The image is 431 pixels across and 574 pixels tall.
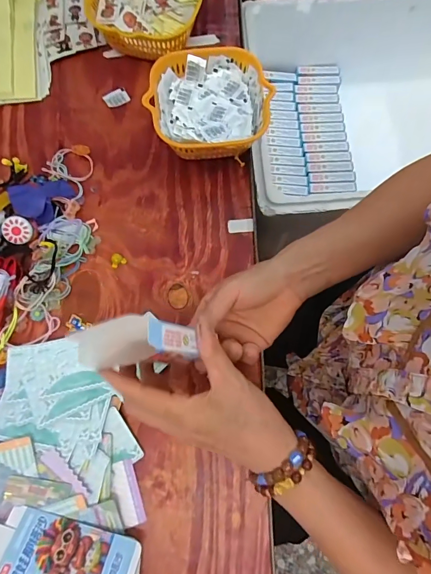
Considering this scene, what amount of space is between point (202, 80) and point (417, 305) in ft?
1.240

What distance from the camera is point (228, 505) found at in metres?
0.368

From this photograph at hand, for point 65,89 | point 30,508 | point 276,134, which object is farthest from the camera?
point 276,134

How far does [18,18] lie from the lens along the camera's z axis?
0.502m

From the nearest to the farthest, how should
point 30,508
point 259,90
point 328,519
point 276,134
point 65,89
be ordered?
1. point 328,519
2. point 30,508
3. point 259,90
4. point 65,89
5. point 276,134

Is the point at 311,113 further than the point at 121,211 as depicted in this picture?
Yes

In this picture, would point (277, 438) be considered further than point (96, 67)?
No

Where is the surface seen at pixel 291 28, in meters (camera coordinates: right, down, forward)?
(0.143, -0.485, 0.667)

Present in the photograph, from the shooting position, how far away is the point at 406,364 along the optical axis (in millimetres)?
262

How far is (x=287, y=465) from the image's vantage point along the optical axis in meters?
0.265

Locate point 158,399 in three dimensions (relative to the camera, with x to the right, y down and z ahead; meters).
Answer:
(-0.043, 0.085, 0.269)

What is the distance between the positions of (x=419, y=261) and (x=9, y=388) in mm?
405

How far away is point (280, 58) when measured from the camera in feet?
2.407

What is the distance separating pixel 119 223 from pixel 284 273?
22.4 centimetres

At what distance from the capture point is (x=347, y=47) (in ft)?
2.348

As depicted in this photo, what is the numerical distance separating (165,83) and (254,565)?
1.819 ft

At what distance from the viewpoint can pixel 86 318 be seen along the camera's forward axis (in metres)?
0.414

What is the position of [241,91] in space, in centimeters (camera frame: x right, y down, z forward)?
(3.2, -24.8, 45.2)

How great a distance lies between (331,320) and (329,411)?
0.159 meters

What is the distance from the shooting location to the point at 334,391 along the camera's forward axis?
404 mm

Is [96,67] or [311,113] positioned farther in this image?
[311,113]

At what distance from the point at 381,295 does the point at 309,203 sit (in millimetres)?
312

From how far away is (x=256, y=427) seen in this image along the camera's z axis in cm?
26.5
